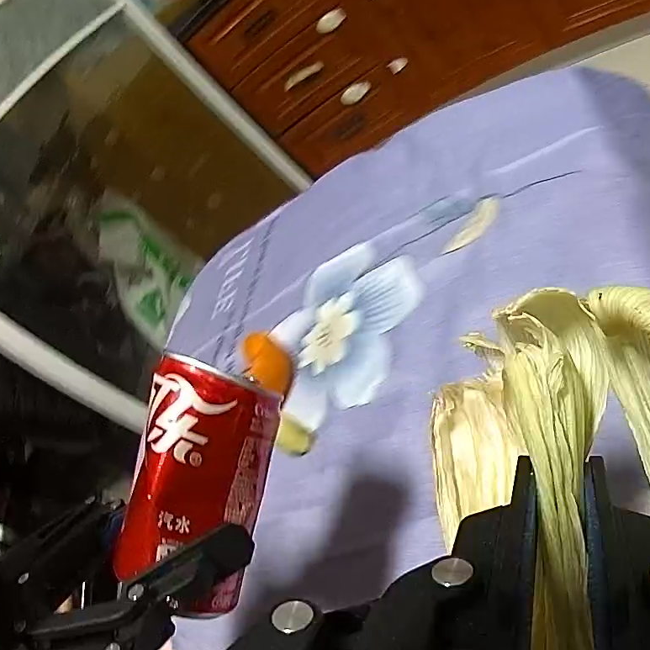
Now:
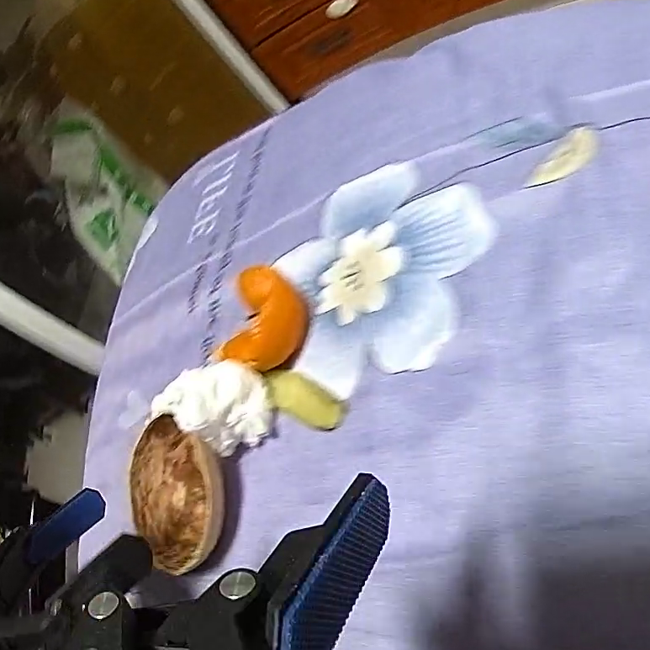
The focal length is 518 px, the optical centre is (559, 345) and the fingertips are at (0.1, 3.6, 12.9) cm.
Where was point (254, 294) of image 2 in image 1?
[250, 355]
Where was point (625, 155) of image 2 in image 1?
[520, 217]
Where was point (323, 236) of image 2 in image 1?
[305, 307]
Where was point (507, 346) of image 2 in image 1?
[420, 381]
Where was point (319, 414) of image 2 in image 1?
[294, 444]
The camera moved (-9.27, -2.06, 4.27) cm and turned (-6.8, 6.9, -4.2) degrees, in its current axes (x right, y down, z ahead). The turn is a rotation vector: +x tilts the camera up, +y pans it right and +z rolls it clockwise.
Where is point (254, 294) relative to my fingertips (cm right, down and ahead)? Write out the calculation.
Same point in image 1: (250, 355)
Lens distortion: too large to triangulate
Estimated depth ≈ 27.8 cm
Right of the camera ≈ -18.8 cm
Down from the camera ≈ -3.1 cm
Offset = (right, down, depth) - fingertips = (-18.8, -3.1, 27.8) - (0.1, 3.6, 12.9) = (-18.9, -6.7, 14.9) cm
Between the fingers? no
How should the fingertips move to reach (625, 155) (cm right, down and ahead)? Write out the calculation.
Same point in image 1: (520, 217)
Lens distortion: small
With the camera's turn undone = (520, 217) rotated by (6.8, -6.9, 4.2) degrees = (466, 142)
Disparity in x = 466 - 625 = -159 px
Pixels from centre = 466 - 559 = -93 px
Depth = (focal length * move right - pixels from centre * move ahead) / disparity = (518 * (-9.27) - (-93) * 4.27) / (-159) = (-4801.86 - (-397.11)) / (-159) = -4404.75 / (-159) = 27.7 cm
Right of the camera ≈ 3.7 cm
Down from the camera ≈ -10.7 cm
Offset = (right, down, depth) - fingertips = (3.7, -10.7, 27.7) - (0.1, 3.6, 12.9) = (3.6, -14.3, 14.8) cm
Between the fingers? no
